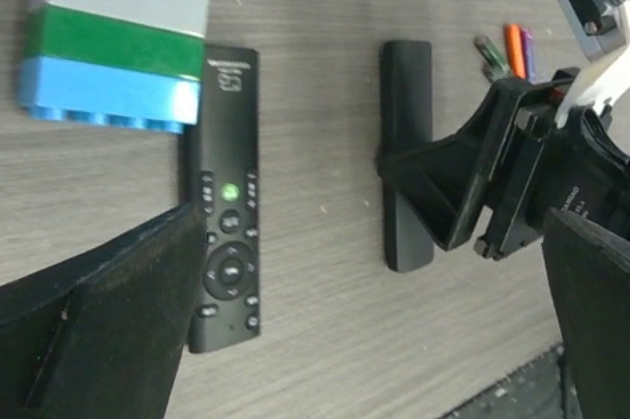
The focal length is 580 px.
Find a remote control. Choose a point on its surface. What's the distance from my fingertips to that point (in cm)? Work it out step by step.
Where the fingertips would meet: at (370, 214), depth ~ 14.9 cm
Remote control: at (219, 142), depth ~ 28.4 cm
Forward = object depth - fingertip depth = 28.4 - 14.9 = 13.5 cm
Right of the fingertips ~ -7.7 cm
Down from the fingertips ~ -1.9 cm
Straight-line distance = sqrt(forward**2 + right**2 + down**2) = sqrt(13.5**2 + (-7.7)**2 + (-1.9)**2) = 15.7 cm
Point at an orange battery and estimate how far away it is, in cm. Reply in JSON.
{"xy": [514, 48], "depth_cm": 46.2}
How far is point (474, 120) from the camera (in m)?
0.293
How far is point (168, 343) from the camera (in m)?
0.122
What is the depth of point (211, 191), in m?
0.281
